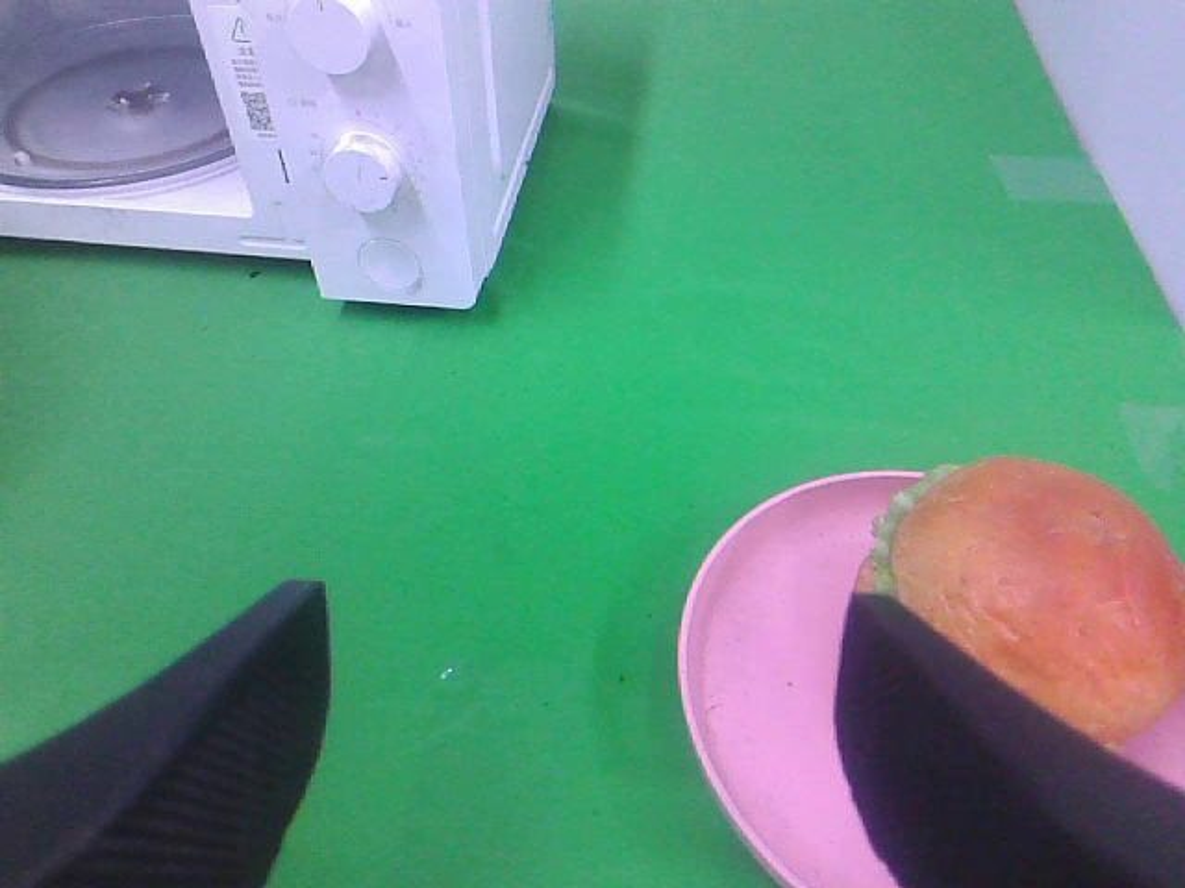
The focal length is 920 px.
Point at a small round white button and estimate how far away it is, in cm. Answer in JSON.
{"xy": [363, 171], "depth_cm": 45.4}
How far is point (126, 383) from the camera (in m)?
0.52
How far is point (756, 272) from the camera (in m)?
0.57
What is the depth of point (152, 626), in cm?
41.5
